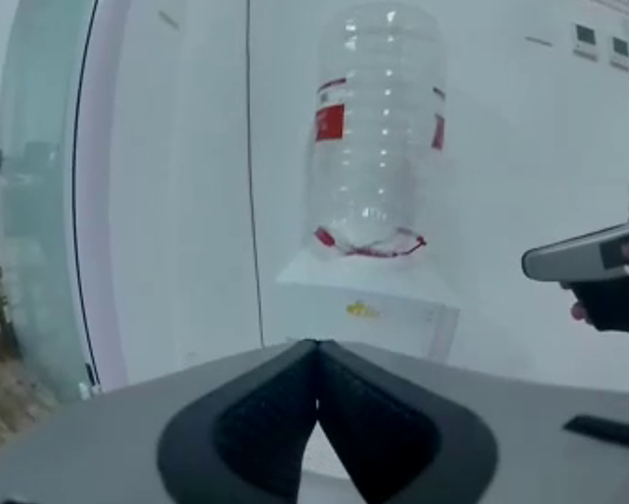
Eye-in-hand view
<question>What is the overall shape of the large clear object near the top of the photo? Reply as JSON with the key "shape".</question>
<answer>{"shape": "cylinder"}</answer>
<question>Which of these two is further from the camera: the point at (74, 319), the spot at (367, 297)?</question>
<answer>The point at (74, 319).</answer>
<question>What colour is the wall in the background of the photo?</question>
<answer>White or pale grey</answer>
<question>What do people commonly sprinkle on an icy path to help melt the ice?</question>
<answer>Salt</answer>
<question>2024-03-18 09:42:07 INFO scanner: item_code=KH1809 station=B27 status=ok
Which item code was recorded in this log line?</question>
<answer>The item code recorded was KH1809.</answer>
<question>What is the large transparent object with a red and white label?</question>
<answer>It is a large clear plastic water bottle.</answer>
